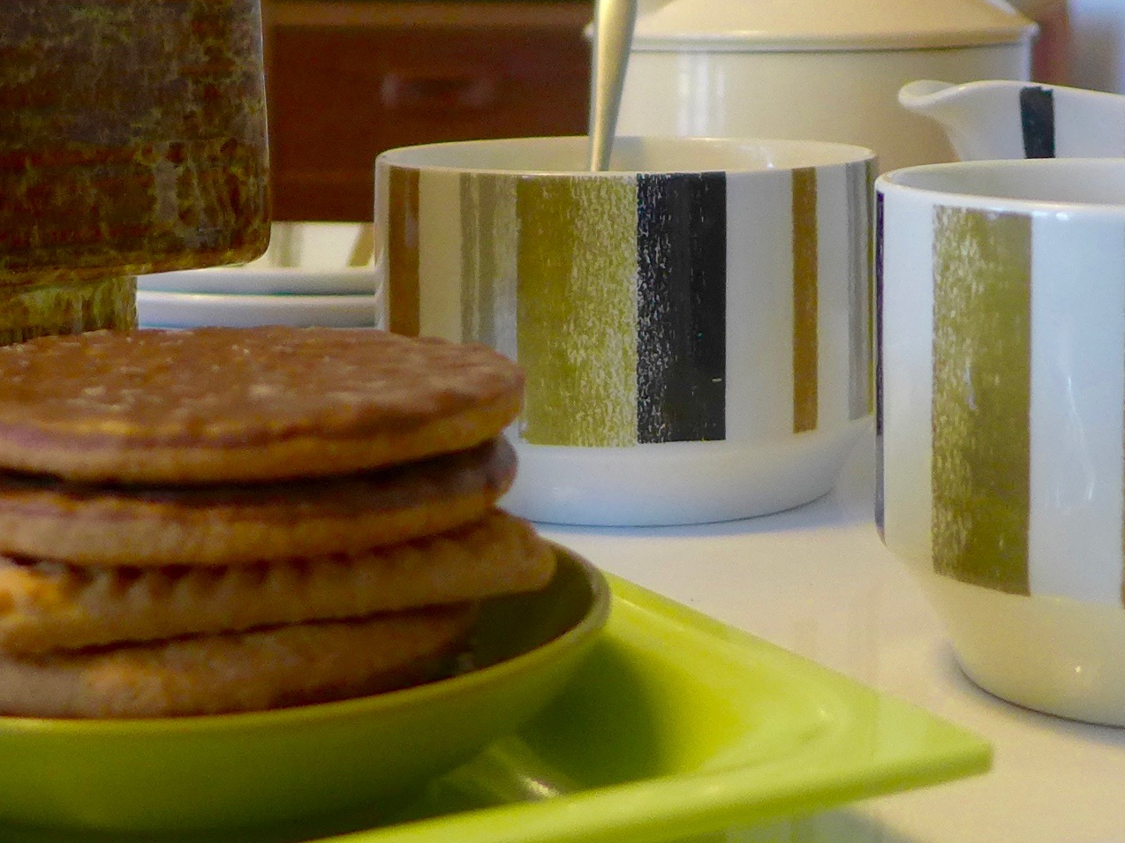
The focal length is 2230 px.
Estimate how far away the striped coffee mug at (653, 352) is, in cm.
44.7
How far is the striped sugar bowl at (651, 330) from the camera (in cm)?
44.7
